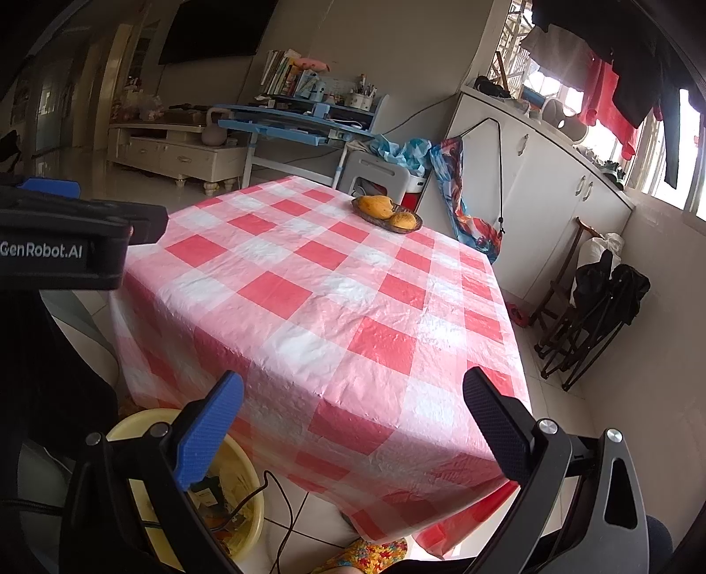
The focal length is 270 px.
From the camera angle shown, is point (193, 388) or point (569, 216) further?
point (569, 216)

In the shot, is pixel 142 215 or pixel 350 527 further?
pixel 350 527

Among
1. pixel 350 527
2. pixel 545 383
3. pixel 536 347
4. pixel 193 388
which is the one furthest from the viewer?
pixel 536 347

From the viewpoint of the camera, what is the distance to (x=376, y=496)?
23.0 cm

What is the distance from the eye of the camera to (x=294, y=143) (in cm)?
147.0

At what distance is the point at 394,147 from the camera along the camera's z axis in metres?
1.170

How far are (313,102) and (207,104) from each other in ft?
3.196

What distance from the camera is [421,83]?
1.141m

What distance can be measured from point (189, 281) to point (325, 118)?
1.208 metres

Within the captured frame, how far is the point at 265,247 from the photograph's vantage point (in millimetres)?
334

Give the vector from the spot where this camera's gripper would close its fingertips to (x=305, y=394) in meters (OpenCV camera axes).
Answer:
(-0.037, 0.037, 0.063)

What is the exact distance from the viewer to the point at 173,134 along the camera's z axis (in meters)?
1.303

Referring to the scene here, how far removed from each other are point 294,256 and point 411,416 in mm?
237

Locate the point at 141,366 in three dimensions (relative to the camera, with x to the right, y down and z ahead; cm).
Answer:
(-28.7, 9.5, 27.8)

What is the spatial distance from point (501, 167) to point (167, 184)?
2.028 meters

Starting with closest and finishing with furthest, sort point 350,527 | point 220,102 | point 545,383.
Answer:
1. point 350,527
2. point 545,383
3. point 220,102

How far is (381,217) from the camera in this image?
52.6 cm

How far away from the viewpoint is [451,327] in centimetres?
30.2

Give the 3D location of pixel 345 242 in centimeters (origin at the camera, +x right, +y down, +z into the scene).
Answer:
(-1.1, -8.3, 41.6)

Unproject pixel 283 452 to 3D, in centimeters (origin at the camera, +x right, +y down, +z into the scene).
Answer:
(-7.1, 16.1, 24.1)

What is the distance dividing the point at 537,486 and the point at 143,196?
1900mm

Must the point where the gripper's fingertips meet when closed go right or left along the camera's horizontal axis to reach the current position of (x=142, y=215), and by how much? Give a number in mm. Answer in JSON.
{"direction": "left", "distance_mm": 114}

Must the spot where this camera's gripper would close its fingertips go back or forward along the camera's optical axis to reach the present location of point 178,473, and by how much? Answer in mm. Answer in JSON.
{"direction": "back", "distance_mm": 76}

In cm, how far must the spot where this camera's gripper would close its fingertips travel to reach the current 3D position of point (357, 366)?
9.4

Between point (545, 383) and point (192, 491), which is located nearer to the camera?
point (192, 491)

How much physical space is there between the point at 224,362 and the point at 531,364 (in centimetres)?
126.8

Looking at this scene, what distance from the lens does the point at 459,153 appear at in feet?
3.567
